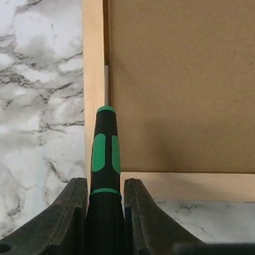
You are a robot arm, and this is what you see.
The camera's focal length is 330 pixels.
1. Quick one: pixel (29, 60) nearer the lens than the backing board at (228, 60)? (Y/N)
N
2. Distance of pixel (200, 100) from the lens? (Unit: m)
0.182 m
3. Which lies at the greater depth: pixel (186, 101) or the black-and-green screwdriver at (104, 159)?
pixel (186, 101)
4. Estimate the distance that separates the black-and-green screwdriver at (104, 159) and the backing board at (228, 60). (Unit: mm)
90 mm
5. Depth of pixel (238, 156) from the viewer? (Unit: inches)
6.8 in
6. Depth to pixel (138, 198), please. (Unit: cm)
11.4 cm
